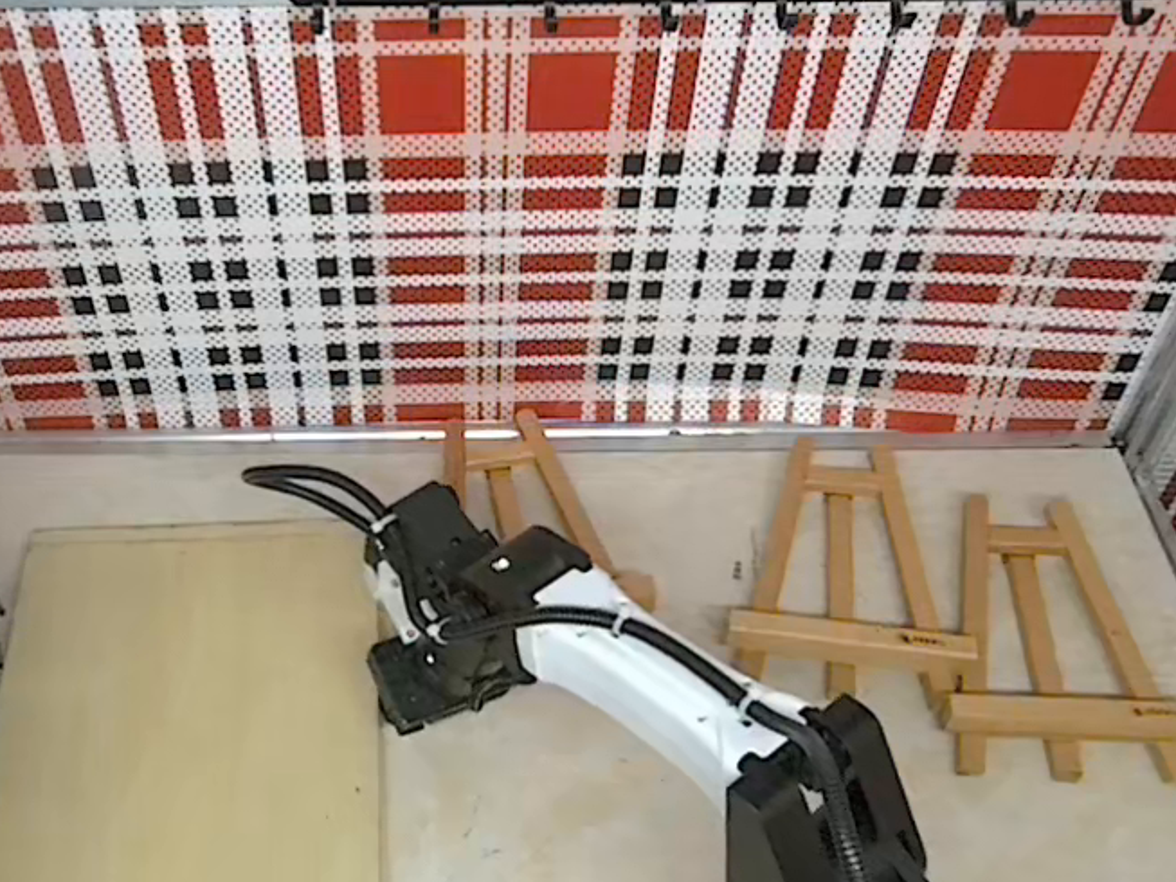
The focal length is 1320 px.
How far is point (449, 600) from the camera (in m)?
0.800
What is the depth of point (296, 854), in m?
0.937
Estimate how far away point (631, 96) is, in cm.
101.4
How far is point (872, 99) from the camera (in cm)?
101.7
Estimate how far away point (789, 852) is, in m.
0.650
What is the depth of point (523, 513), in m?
1.170
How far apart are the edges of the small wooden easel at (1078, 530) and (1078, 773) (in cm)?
22.2
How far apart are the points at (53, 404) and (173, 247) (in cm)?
22.7
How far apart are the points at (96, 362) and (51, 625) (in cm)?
27.2
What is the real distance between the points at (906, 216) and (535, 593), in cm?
56.0
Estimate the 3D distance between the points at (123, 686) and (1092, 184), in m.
0.883
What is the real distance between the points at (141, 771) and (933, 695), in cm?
61.5
